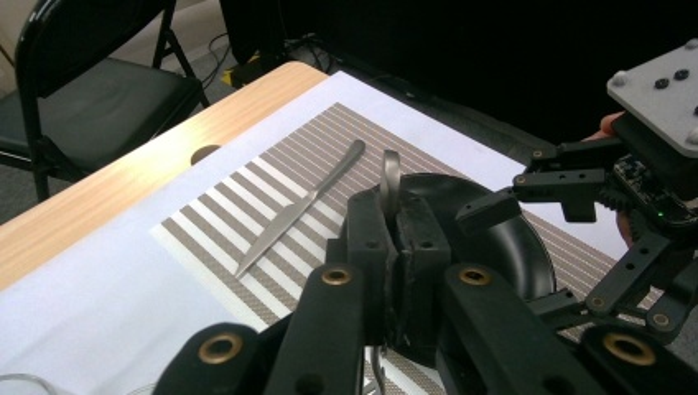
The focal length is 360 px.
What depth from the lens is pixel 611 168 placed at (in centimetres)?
20.8

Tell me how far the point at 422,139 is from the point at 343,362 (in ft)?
1.500

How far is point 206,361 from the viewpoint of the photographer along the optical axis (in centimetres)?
5.3

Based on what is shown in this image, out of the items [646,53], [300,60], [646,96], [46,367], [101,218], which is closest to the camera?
[646,96]

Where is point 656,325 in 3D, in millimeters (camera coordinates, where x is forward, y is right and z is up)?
(153, 133, -55)

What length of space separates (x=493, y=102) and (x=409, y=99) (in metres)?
0.369

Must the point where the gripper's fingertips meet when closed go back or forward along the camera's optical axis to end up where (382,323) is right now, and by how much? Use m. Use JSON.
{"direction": "back", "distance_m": 0.035}

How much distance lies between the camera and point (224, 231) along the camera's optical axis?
376 mm

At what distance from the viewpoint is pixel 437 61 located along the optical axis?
1.412 m

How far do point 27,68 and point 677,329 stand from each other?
2.459 ft

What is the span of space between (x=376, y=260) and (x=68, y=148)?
91.5 cm

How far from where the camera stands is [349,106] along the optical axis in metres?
0.518

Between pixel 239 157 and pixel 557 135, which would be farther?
pixel 557 135

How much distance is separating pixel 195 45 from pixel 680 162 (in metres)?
1.989

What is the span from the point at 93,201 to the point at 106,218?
3.2 centimetres

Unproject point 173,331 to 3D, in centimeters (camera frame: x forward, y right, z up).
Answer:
(31.1, -15.4, -11.7)

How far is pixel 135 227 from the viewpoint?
0.371m

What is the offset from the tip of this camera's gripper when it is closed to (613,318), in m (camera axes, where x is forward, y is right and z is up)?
(0.051, 0.113, -0.049)

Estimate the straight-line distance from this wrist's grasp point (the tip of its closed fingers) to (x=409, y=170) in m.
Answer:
0.343

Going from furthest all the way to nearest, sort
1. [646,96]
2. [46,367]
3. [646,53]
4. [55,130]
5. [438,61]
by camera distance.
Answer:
[438,61]
[646,53]
[55,130]
[46,367]
[646,96]

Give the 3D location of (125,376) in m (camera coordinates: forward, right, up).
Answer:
(0.287, -0.181, -0.145)

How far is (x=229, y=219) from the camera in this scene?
1.263 ft

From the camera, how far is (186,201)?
0.395 metres

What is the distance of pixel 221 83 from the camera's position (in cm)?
165.1

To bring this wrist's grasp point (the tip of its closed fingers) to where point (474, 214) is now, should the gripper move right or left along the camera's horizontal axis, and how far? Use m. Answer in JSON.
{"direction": "right", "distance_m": 0.072}

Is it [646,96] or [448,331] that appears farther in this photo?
[646,96]

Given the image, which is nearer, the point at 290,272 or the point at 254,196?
the point at 290,272
